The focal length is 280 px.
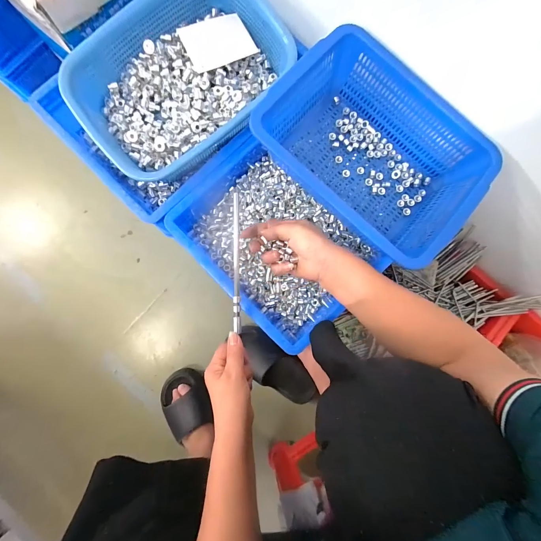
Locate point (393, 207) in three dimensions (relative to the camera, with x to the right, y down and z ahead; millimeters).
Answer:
(209, -107, 471)

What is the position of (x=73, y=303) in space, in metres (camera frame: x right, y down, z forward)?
(-0.574, 0.095, 0.804)

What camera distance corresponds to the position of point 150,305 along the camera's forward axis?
2.497ft

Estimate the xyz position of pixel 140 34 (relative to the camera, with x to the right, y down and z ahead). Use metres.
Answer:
(-0.222, -0.403, 0.472)

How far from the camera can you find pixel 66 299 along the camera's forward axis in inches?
31.89

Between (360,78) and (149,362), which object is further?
(149,362)

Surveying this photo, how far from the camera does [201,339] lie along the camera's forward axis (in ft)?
2.385

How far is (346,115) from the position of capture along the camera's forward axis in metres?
0.479

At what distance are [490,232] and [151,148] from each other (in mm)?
661

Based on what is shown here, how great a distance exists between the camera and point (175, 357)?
0.725m

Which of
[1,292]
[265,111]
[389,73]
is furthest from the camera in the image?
[1,292]

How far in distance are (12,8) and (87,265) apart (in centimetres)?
56.8

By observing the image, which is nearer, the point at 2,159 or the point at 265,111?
the point at 265,111

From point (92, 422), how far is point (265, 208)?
701 millimetres

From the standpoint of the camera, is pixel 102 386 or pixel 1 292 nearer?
pixel 102 386

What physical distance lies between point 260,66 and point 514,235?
1.860 ft

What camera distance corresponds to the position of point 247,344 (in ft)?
2.064

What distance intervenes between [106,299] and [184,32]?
2.182 feet

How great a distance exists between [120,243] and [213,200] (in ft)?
1.390

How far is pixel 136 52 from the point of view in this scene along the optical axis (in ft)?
1.578

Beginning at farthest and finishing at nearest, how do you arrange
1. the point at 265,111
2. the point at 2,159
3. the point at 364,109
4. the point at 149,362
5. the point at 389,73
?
the point at 2,159 → the point at 149,362 → the point at 364,109 → the point at 389,73 → the point at 265,111

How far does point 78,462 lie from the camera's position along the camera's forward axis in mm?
671

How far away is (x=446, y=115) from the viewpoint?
0.390 meters
